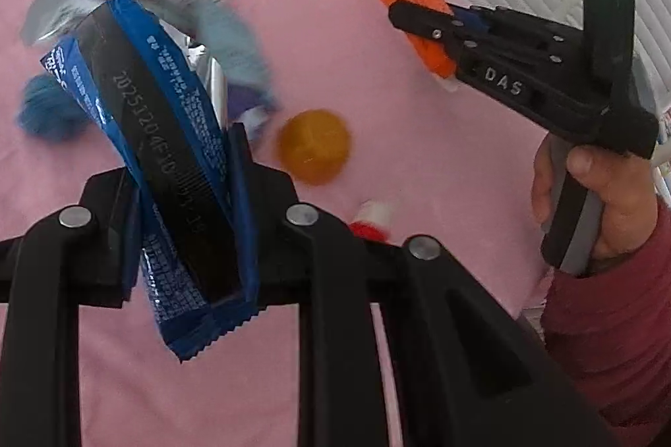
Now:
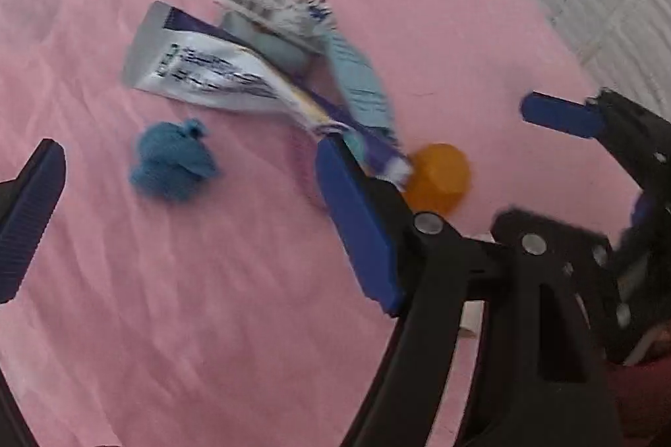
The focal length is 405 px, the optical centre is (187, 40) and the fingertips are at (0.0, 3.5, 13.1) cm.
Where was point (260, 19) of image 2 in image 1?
out of view
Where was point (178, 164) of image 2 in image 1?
[52, 107]
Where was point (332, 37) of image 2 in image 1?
[212, 4]
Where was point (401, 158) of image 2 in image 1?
[259, 110]
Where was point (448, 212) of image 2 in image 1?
[325, 182]
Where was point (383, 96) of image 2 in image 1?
[255, 59]
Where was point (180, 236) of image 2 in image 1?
[57, 172]
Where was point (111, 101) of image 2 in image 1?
[11, 56]
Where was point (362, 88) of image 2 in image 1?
[231, 50]
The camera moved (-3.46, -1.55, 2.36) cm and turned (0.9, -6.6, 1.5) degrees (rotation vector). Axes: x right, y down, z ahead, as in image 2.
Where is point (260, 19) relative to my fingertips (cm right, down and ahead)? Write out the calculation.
Same point in image 1: out of view, so can't triangulate
Depth by eye ~ 19.6 cm
Right of the camera = (x - centre x) * depth / focal length = (260 - 187) * 19.6 / 405 = 3.5 cm
Down from the camera = (y - centre y) * depth / focal length = (19 - 40) * 19.6 / 405 = -1.0 cm
From the fingertips = (right, down, depth) - fingertips = (3.5, -1.0, 19.6) - (0.0, 3.5, 13.1) = (3.5, -4.5, 6.5) cm
Between the fingers? no
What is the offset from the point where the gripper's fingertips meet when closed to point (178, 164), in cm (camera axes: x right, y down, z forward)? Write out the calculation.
Same point in image 1: (52, 107)
Lens distortion: too large to triangulate
Depth by eye ~ 15.6 cm
Right of the camera ~ -0.3 cm
Down from the camera ~ 5.0 cm
From the fingertips = (right, down, depth) - fingertips = (-0.3, 5.0, 15.6) - (0.0, 3.5, 13.1) = (-0.3, 1.5, 2.5) cm
Between the fingers? no
